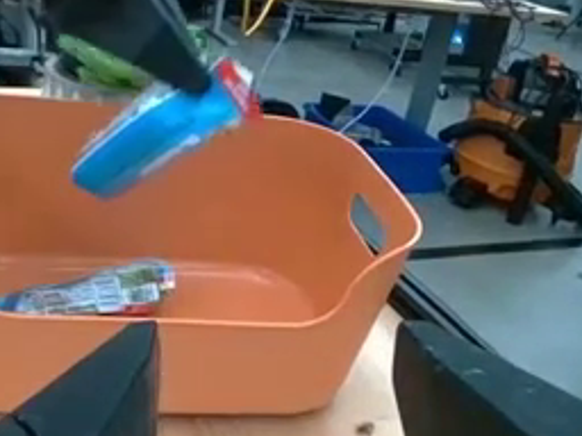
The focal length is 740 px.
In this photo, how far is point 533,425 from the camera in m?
0.07

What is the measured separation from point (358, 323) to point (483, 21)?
12.175ft

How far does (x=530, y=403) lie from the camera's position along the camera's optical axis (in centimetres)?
8.1

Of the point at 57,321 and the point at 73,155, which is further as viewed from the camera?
the point at 73,155

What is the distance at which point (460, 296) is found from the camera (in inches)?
91.12

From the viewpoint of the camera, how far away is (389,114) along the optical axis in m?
3.09

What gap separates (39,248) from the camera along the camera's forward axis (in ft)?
1.60

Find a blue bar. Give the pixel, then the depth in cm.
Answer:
[155,135], 34.2 cm

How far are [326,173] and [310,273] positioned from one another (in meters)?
0.07

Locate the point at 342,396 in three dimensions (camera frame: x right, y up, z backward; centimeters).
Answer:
(2.9, -10.6, -44.1)

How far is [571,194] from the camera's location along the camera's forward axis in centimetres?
290.4

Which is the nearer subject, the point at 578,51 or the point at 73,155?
the point at 73,155

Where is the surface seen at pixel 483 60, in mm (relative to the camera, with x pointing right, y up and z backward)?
(972, 809, -3902)

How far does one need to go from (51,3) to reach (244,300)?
0.814ft

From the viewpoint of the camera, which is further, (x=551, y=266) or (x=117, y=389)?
(x=551, y=266)

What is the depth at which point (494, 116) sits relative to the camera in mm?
2864

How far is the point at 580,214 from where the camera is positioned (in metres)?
2.94

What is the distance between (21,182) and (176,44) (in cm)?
19.1
